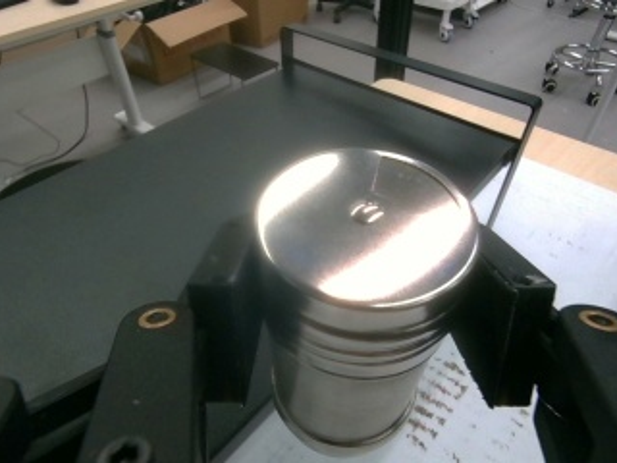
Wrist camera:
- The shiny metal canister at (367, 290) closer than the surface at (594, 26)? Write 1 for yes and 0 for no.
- 1
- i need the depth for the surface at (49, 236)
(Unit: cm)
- roughly 22 centimetres
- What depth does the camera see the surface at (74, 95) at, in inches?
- roughly 83 inches
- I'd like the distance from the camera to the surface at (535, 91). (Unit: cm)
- roughly 199 centimetres
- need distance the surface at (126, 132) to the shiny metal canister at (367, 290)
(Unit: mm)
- roughly 2029 millimetres
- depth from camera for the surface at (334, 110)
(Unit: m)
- roughly 0.31 metres
